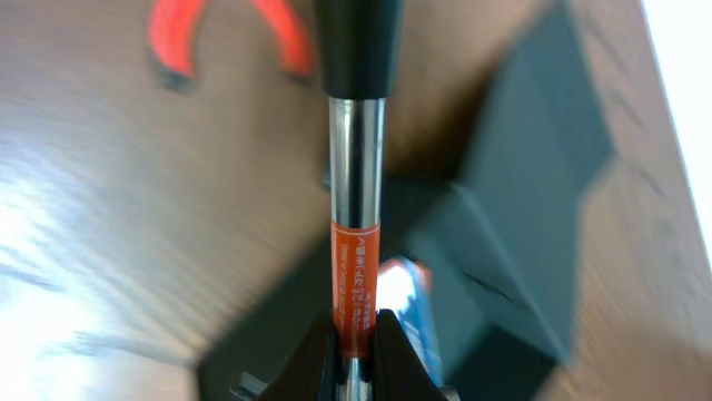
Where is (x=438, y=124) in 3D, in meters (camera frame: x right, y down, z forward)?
(0.062, -0.060, 0.281)

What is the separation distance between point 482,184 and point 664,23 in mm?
372

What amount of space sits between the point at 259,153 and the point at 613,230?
43.7 centimetres

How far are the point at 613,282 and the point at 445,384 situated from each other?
0.294 m

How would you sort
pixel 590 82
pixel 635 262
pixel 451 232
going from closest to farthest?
pixel 451 232
pixel 590 82
pixel 635 262

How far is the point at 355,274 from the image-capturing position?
7.3cm

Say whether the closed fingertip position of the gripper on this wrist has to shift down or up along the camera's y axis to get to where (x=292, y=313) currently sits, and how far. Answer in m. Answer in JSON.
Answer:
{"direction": "down", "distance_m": 0.028}

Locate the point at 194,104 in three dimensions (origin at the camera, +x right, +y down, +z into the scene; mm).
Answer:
(-91, -54, 198)

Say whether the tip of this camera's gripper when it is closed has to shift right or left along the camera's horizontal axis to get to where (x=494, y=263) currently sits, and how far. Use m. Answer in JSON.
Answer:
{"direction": "right", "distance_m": 0.090}

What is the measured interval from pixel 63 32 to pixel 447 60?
0.233m

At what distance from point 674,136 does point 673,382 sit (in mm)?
460

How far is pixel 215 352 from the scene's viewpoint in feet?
0.729

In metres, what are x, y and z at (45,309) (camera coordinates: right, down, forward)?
(-0.161, 0.055, 0.183)

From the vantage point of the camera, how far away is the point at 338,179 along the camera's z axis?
0.066m

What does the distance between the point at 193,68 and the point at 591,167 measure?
0.395 meters

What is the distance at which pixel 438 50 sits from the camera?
0.881ft

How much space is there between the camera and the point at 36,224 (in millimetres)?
175

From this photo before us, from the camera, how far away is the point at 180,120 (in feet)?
0.645

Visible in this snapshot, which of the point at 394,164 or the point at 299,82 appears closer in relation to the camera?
the point at 299,82

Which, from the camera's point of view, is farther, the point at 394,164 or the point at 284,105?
the point at 394,164

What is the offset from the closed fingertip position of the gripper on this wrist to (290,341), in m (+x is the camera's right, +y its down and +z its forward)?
(-0.033, 0.036, 0.084)

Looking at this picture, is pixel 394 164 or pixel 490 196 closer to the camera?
pixel 490 196

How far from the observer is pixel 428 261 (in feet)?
0.976

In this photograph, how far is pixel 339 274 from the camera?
74 mm

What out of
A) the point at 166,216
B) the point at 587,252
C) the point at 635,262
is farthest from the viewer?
the point at 635,262

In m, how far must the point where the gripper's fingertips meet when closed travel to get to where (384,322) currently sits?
0.016

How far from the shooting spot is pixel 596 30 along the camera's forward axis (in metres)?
0.352
